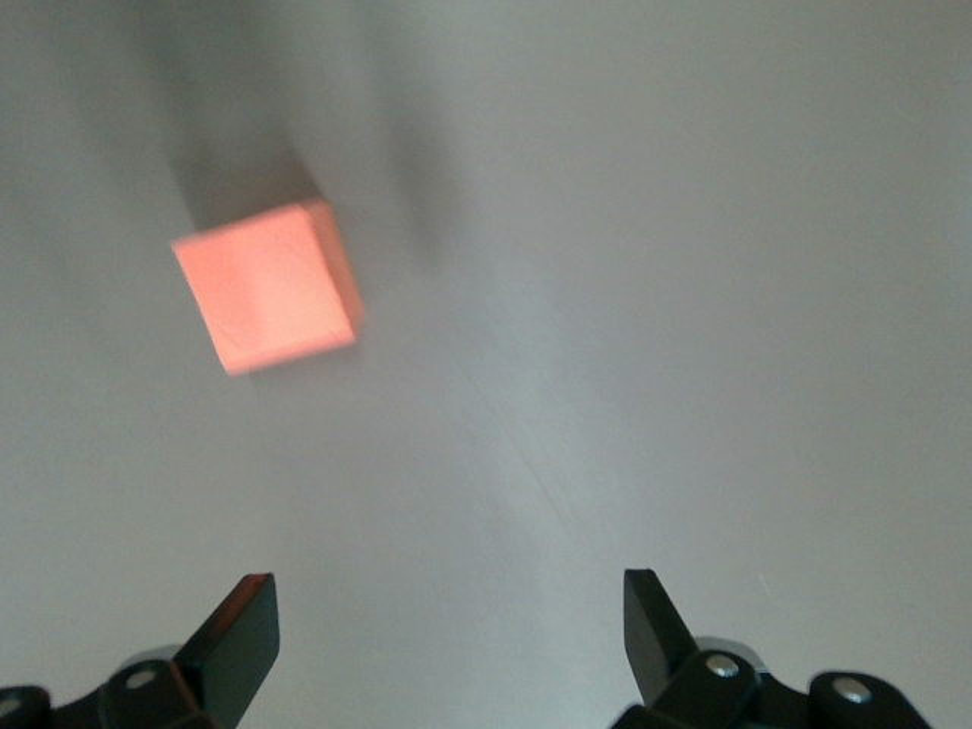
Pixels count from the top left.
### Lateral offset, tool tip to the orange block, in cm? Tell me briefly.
Approximately 8.7 centimeters left.

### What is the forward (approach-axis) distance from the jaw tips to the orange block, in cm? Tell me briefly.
That'd be 11.2 centimeters.

